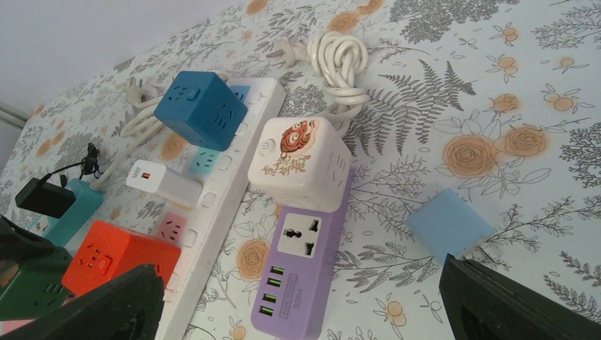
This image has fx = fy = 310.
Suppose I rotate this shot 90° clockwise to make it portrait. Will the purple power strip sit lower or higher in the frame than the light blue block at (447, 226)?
higher
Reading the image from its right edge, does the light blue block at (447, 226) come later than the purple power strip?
no
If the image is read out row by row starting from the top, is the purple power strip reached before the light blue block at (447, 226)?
no
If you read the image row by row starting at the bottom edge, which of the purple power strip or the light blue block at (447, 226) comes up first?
the purple power strip
